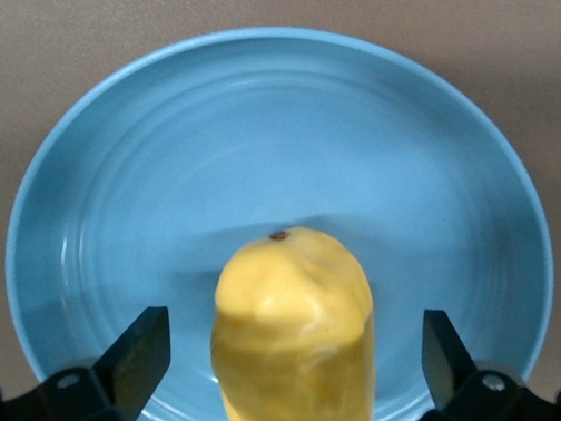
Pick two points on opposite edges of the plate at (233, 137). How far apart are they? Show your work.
Real span ≈ 18.3 cm
Edge pixels: (9, 227), (545, 227)
Span in pixels = 545 - 9 = 536 px
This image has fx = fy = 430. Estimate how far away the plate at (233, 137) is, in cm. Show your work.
Distance = focal length · real span / span in pixels = 430 · 18.3 / 536 = 14.7 cm
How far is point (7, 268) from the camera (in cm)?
15.1
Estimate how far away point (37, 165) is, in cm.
14.0
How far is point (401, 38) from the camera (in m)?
0.156
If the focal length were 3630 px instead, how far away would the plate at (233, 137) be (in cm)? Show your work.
Distance = focal length · real span / span in pixels = 3630 · 18.3 / 536 = 123.9 cm
